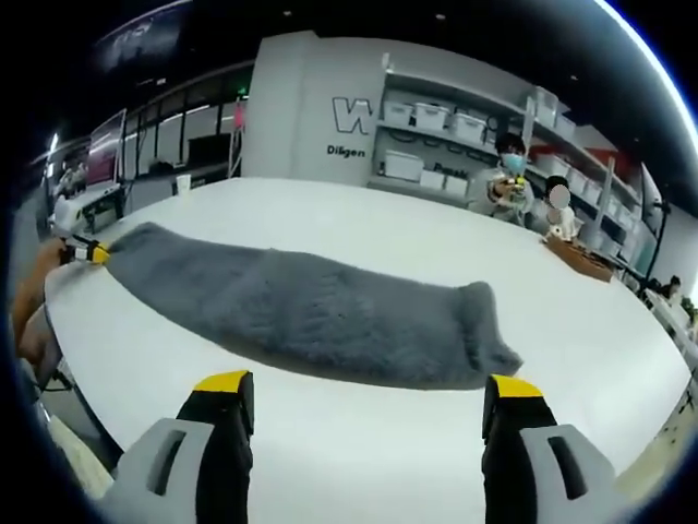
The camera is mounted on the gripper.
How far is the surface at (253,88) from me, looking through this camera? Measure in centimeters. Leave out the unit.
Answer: 192.0
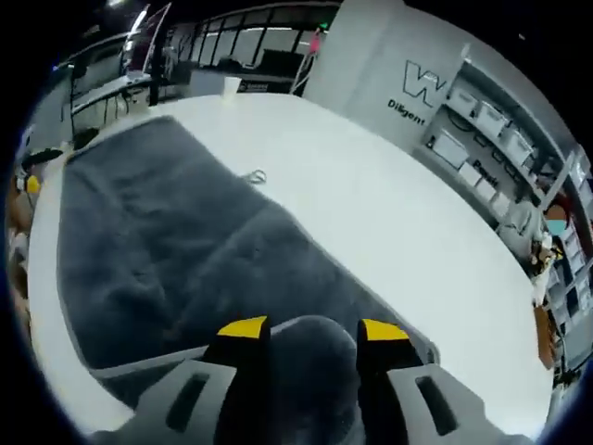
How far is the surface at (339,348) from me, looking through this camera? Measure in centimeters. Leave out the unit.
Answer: 17.6
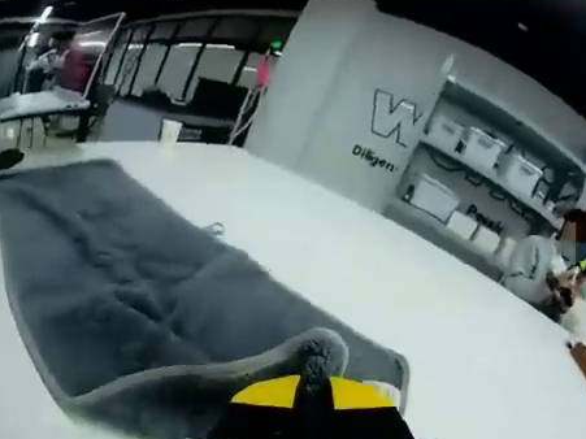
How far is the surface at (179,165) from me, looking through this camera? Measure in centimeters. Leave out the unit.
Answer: 71.2
